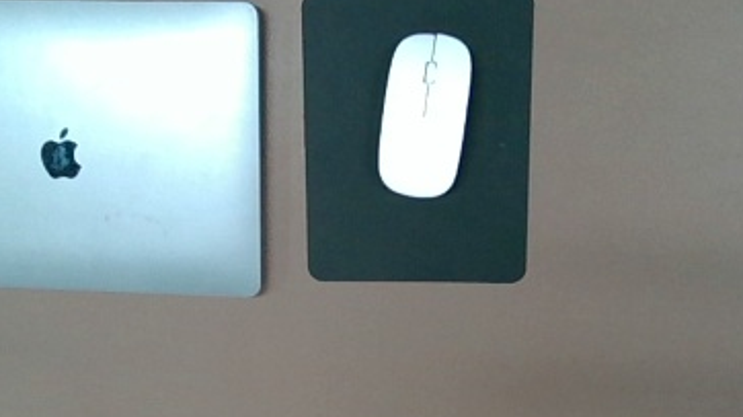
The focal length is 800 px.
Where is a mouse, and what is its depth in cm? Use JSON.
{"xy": [429, 72], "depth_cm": 55.7}
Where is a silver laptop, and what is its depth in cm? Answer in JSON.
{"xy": [60, 142], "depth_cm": 59.1}
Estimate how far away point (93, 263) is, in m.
0.611
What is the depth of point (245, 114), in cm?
57.5
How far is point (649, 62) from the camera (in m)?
0.558
